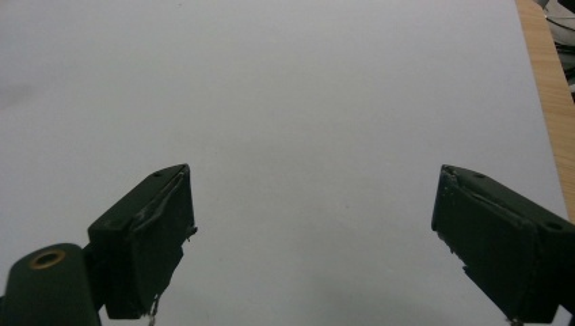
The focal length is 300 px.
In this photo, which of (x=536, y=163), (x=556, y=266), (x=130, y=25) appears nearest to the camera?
(x=556, y=266)

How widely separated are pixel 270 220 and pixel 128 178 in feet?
0.315

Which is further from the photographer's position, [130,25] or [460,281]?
[130,25]

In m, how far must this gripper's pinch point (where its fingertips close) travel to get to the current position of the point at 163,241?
0.056

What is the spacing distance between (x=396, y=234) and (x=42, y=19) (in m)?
0.415

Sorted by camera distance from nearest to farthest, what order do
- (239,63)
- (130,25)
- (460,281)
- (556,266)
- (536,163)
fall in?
(556,266) → (460,281) → (536,163) → (239,63) → (130,25)

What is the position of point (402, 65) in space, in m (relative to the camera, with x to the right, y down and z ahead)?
(0.099, -0.083, 0.252)

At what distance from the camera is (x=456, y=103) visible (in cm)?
22.0

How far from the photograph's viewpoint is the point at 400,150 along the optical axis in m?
0.195

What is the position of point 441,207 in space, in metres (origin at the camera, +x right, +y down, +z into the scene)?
(0.047, 0.014, 0.090)

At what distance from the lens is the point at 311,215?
16.8 centimetres

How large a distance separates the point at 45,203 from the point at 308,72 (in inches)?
8.07

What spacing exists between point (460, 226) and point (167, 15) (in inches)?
13.83

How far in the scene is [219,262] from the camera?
15.2cm

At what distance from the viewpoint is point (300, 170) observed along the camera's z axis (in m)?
0.187

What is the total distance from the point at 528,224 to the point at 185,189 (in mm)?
87

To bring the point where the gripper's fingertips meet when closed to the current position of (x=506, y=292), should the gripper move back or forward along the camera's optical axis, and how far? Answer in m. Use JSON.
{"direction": "back", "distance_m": 0.044}

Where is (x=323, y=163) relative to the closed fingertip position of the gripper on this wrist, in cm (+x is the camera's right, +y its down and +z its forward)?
(1.5, -0.6, 7.7)

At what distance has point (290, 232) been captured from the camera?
16.1 centimetres

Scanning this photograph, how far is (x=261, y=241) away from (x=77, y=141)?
152 millimetres

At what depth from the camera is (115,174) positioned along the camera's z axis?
188 mm

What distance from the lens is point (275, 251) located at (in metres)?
0.155

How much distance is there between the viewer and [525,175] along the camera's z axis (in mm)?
179

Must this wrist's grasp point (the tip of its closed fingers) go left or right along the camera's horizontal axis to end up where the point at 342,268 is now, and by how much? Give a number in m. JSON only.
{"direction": "right", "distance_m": 0.019}

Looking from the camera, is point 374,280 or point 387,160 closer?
point 374,280

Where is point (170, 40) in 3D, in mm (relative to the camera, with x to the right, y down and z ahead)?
(-115, -121, 290)

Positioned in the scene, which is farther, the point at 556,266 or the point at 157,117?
the point at 157,117
